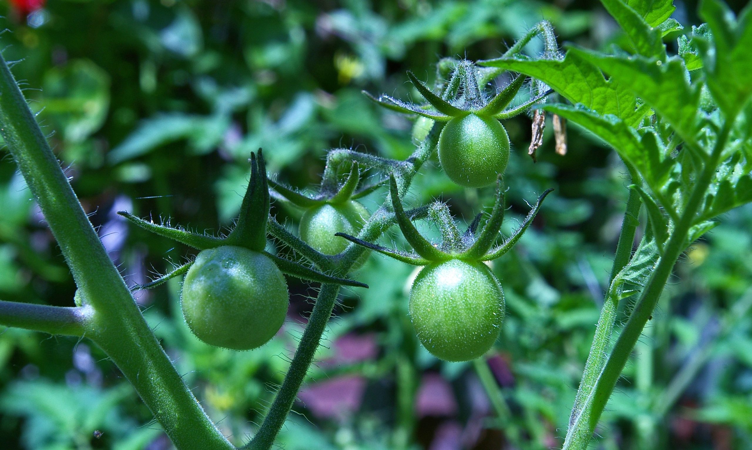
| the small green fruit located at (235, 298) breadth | 0.017 m |
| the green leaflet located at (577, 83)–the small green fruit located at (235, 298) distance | 0.061 m |
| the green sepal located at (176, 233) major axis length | 0.018 m |
